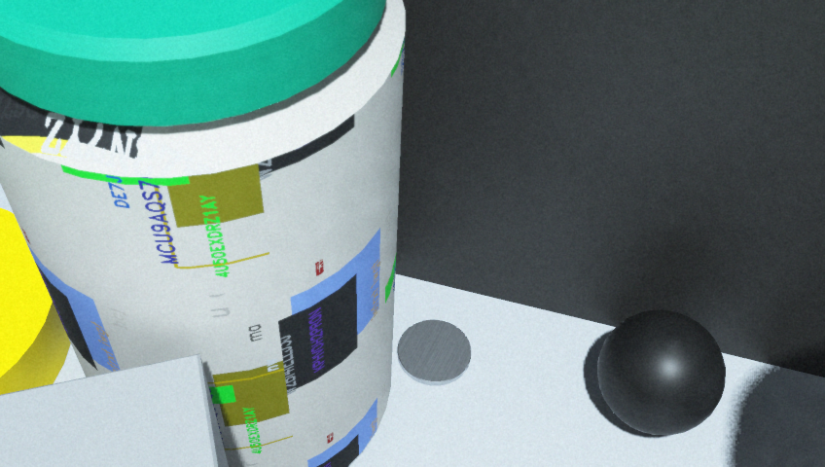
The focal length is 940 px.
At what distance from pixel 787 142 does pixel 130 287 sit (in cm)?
13.3

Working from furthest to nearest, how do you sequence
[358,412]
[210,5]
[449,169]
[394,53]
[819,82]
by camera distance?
[449,169]
[358,412]
[819,82]
[394,53]
[210,5]

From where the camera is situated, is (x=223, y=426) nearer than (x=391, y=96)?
No

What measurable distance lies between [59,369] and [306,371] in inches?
3.73

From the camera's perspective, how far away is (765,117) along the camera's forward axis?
0.192 meters

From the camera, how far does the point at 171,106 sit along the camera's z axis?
0.123m

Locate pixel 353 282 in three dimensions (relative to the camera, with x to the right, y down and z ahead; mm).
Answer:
(-11, 9, 170)

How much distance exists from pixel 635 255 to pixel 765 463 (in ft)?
0.198

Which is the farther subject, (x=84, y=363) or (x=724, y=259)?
(x=724, y=259)

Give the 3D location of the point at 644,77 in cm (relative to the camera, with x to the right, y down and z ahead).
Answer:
(4.7, -3.2, 19.2)

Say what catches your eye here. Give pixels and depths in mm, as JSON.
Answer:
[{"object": "coin", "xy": [434, 352], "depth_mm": 247}]

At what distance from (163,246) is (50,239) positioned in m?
0.022

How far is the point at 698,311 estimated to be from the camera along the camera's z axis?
24.3 centimetres

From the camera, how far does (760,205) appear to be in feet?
0.690

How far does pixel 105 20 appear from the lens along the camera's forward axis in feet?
0.389

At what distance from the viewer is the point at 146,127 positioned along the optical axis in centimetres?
12.8

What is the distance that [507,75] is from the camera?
20.2 centimetres

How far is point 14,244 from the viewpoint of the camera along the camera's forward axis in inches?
9.58
